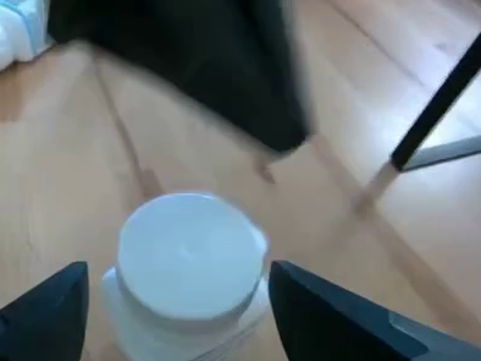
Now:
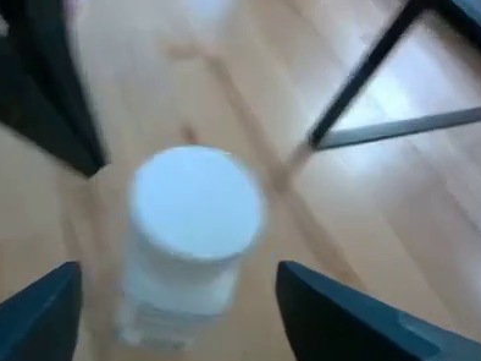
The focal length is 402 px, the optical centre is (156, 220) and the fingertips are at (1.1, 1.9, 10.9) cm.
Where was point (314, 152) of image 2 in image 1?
[399, 174]
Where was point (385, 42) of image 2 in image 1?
[473, 56]
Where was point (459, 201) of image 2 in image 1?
out of view
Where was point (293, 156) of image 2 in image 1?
[375, 180]
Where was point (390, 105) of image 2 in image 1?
out of view
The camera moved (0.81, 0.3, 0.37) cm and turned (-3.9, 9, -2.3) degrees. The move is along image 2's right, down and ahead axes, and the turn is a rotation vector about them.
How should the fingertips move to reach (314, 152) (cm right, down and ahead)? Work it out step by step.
Same point in image 1: (399, 174)
Lens distortion: small
Corrected for the turn = (399, 174) rotated by (3.9, -9, 2.3) degrees = (323, 159)
Parallax in x = 323 - 314 = 9 px, too small to triangulate
Estimated depth: about 24.9 cm
Right of the camera = (x - centre x) * depth / focal length = (314 - 156) * 24.9 / 402 = 9.8 cm
Down from the camera = (y - centre y) * depth / focal length = (152 - 220) * 24.9 / 402 = -4.2 cm
Offset = (right, down, depth) - fingertips = (9.8, -4.2, 24.9) - (1.1, 1.9, 10.9) = (8.7, -6.1, 14.0) cm
Would the fingertips close on that exact spot? no
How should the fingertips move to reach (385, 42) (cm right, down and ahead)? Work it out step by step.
Same point in image 1: (473, 56)
Lens distortion: small, but the parallax is too slight for a reliable depth
Estimated depth: about 18.2 cm
Right of the camera: about 10.5 cm
Down from the camera: about -8.2 cm
Offset = (right, down, depth) - fingertips = (10.5, -8.2, 18.2) - (1.1, 1.9, 10.9) = (9.4, -10.1, 7.3) cm
Would the fingertips close on that exact spot? no
